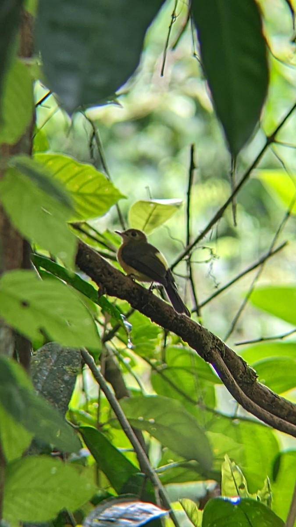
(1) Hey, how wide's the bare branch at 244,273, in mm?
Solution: ~5 mm
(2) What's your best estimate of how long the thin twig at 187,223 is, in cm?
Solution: ~16.9 cm
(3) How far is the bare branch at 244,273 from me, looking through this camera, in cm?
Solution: ~91.7 cm
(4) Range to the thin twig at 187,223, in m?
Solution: ~0.893 m
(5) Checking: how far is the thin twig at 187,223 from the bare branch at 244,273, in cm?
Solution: ~8.3 cm
